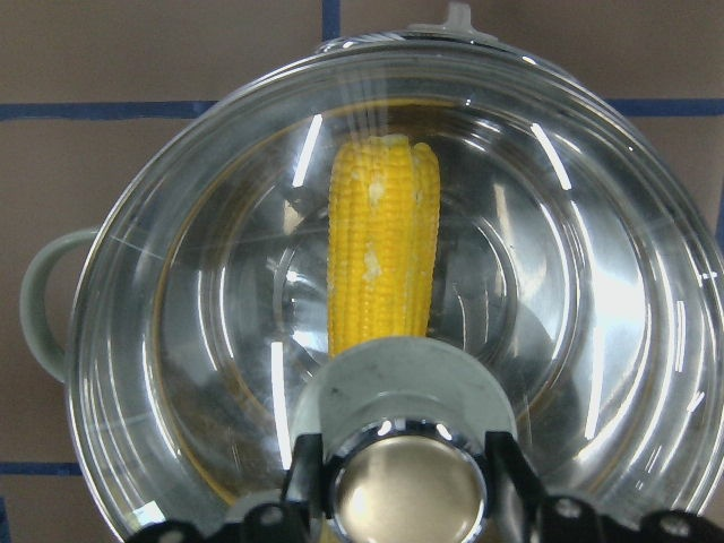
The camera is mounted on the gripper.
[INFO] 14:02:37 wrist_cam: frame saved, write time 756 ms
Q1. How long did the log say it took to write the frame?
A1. The log gives a write time of 756 ms.

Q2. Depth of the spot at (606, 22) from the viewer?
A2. 296 millimetres

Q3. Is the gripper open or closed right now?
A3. It is partly open, with its dark fingers on either side of the round knob.

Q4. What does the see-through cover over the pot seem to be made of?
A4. Clear glass, it seems

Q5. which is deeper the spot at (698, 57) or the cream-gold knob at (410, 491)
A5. The spot at (698, 57)

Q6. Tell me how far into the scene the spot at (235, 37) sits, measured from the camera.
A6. 300 millimetres

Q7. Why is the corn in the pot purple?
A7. It's yellow, not purple.

